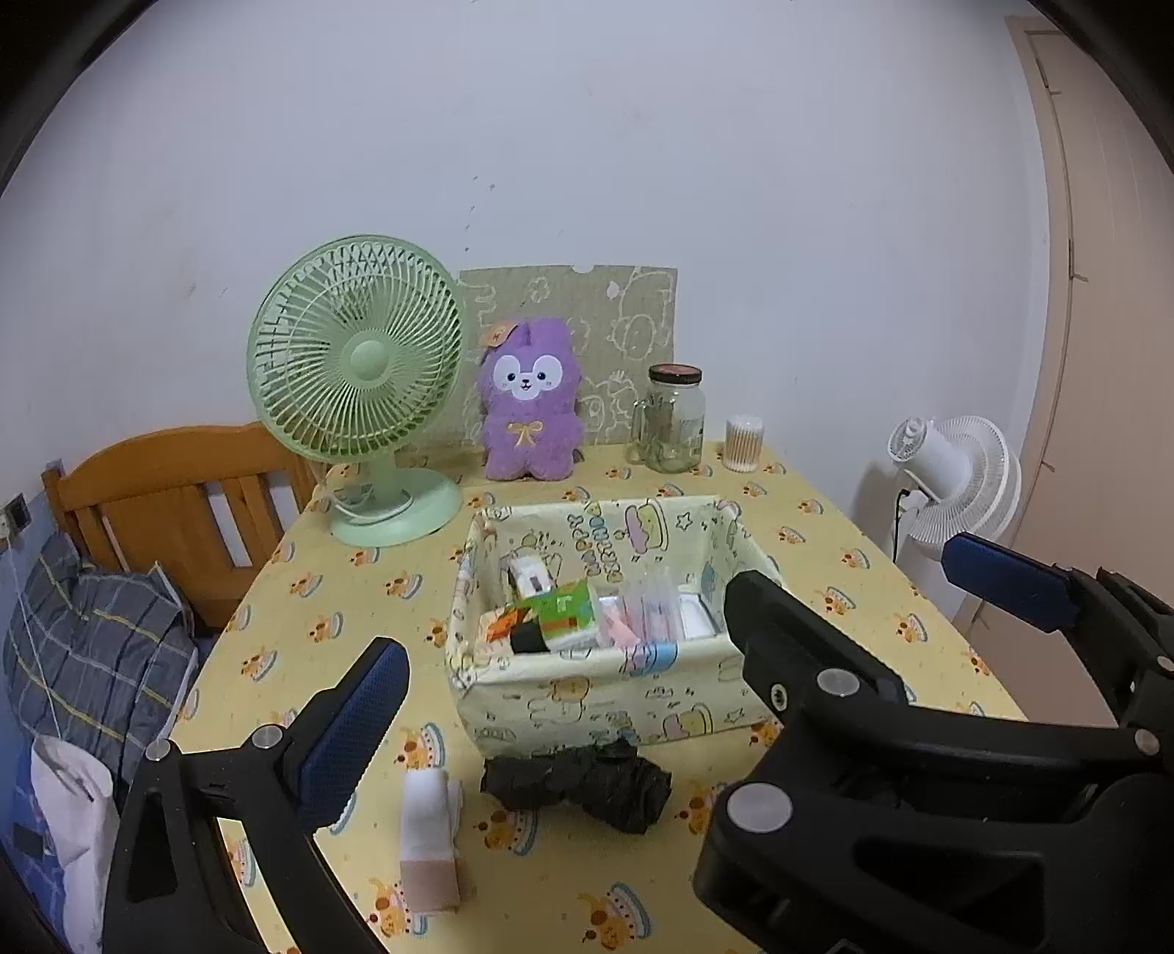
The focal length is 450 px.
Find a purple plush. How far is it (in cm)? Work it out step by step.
Pixel: (529, 404)
Edge pixels: (483, 401), (576, 397)
Size in the image = sqrt((576 - 483)^2 + (401 - 397)^2) = 93 px
Actual size: about 12.5 cm
Distance = focal length * actual size / size in the image = 450 * 12.5 / 93 = 60.5 cm
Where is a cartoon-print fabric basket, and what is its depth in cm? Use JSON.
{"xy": [602, 705], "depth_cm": 22.9}
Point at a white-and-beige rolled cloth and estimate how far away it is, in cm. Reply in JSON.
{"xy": [430, 837], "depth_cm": 19.1}
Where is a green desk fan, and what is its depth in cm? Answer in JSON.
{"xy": [360, 368], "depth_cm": 33.4}
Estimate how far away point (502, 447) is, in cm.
58.1
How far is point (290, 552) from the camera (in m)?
0.45
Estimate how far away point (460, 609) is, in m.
0.24
